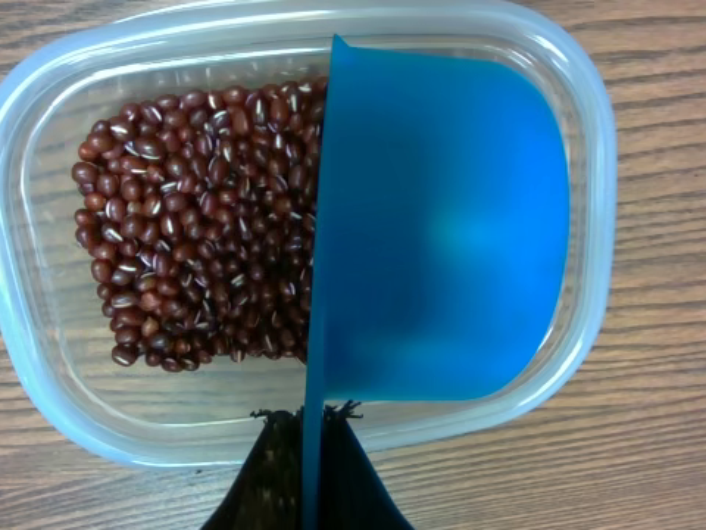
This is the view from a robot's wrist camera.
The point at (163, 245): more than 12 inches from the lens or not? Return a boolean.
=> False
The point at (300, 442): more than 7.5 inches from the lens or not? Return a boolean.
=> False
The point at (243, 220): more than 3.4 inches from the lens or not? Return a boolean.
=> True
The point at (642, 293): more than 4 inches from the lens or not? Return a boolean.
=> True
The point at (683, 146): more than 10 inches from the lens or not? Return a boolean.
=> False
